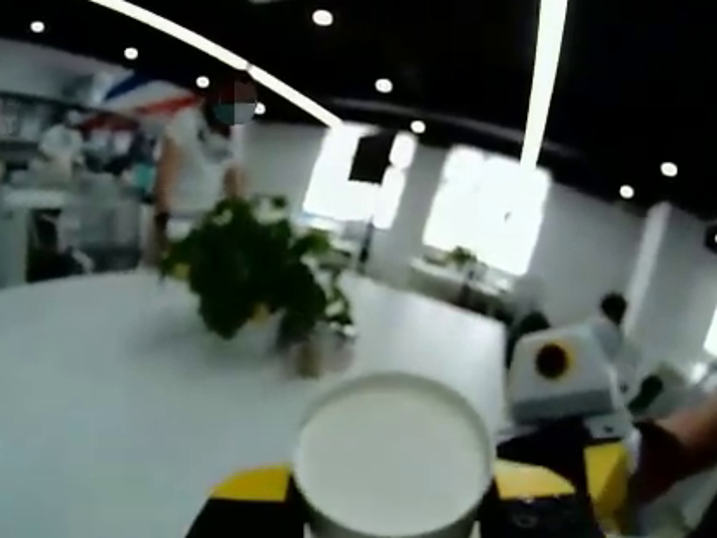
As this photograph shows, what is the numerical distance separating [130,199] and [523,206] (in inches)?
179.25

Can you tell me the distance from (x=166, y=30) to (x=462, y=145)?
4.067 metres

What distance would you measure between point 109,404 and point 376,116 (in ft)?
17.386

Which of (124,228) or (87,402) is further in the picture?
(124,228)

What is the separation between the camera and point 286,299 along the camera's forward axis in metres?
0.715

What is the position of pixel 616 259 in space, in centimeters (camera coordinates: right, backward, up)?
(354.2, -418.0, 22.8)

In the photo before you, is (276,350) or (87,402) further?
(276,350)

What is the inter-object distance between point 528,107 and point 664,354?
3.517 m

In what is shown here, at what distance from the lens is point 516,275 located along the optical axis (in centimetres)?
463.5

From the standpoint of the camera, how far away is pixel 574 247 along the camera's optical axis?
4377 millimetres

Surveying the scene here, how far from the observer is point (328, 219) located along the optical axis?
528.6 cm

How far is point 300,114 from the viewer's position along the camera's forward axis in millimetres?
5528

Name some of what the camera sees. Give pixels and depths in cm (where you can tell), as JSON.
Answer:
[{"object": "white table", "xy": [18, 438]}, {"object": "white paper cup", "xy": [390, 499], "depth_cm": 7.4}]

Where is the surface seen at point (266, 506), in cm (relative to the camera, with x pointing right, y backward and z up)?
(-2.5, -7.9, -6.0)

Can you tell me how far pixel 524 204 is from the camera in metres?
4.606

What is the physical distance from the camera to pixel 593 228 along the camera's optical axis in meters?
4.292

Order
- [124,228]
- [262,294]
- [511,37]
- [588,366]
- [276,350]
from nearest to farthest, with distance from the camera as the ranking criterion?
[588,366] → [262,294] → [276,350] → [124,228] → [511,37]

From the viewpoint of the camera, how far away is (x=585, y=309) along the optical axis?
14.119 feet
